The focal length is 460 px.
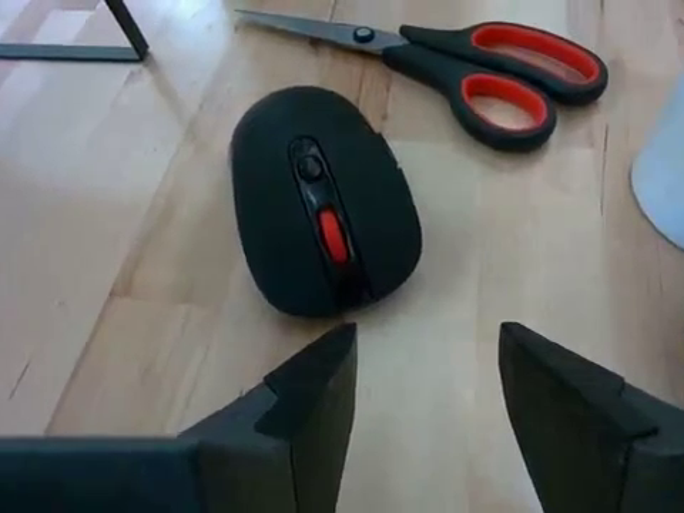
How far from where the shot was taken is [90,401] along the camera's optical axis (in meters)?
0.165

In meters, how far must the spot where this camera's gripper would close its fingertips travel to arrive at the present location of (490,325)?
0.059

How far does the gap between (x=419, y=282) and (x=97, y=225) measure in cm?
13.8

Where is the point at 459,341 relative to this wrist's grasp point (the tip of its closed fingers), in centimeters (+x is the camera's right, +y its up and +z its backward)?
(2.0, -0.9, -4.8)

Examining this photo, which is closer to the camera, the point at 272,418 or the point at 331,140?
the point at 272,418

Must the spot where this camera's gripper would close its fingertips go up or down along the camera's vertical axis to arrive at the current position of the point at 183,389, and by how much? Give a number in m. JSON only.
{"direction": "down", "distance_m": 0.025}

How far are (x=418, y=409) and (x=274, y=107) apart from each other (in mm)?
120

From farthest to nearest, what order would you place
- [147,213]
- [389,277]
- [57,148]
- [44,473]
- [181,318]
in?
[57,148] → [147,213] → [181,318] → [389,277] → [44,473]

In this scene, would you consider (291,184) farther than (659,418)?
Yes

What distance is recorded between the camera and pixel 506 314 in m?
0.159

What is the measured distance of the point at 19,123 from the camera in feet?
0.805

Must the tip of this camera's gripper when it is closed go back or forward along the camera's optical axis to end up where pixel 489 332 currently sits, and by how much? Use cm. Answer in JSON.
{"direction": "forward", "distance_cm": 4.8}

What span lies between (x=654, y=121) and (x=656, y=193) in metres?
0.054

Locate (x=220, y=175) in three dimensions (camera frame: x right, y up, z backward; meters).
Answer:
(-0.053, 0.035, -0.210)

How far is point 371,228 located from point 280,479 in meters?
0.105

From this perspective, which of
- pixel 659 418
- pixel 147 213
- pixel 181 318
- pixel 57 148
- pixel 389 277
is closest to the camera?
pixel 659 418

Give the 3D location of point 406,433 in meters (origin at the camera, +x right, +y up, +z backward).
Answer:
(0.021, -0.056, -0.144)

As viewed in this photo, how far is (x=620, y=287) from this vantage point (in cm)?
15.7

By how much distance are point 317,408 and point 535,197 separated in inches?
5.80

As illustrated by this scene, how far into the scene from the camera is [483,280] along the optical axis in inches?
6.56

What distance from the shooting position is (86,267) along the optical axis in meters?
0.194

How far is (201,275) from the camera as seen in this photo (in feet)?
0.606

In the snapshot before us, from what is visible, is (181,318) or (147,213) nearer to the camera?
(181,318)

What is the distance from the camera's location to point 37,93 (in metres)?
0.256

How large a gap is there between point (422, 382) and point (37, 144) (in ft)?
0.705

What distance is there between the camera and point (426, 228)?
181mm

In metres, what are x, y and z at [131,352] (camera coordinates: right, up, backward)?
(-0.075, -0.035, -0.172)
